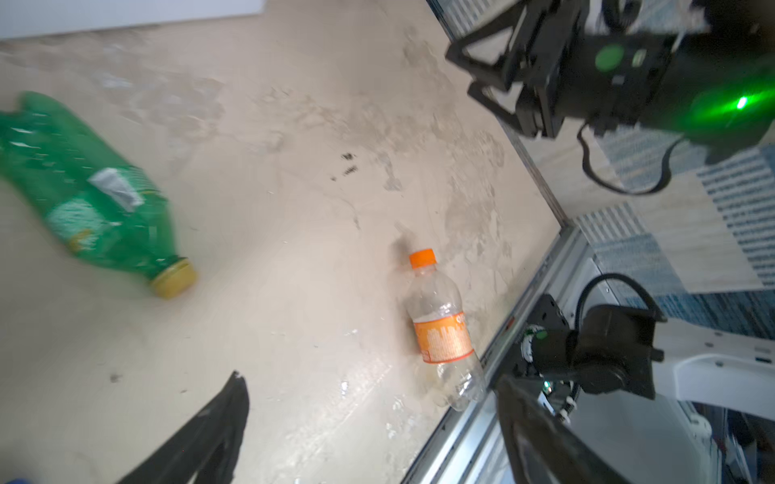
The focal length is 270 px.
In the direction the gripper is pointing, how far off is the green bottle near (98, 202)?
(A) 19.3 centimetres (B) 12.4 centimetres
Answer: B
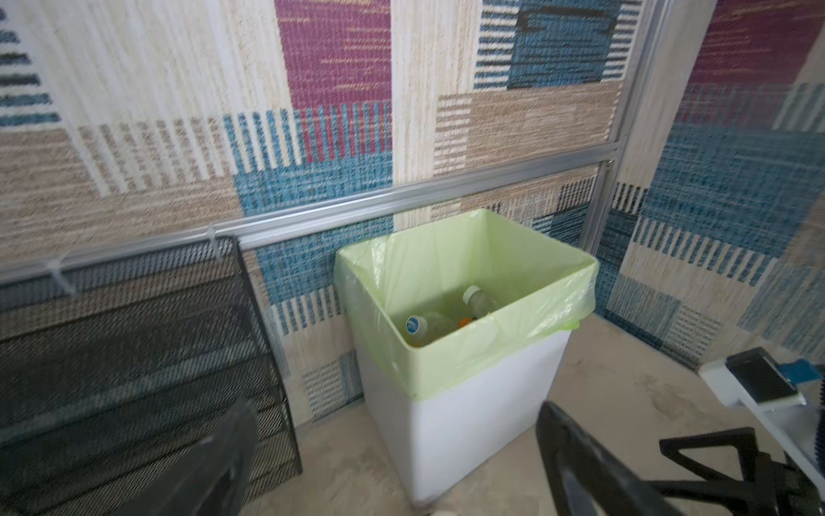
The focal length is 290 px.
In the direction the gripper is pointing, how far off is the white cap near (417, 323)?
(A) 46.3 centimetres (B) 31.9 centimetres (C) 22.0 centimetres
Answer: B
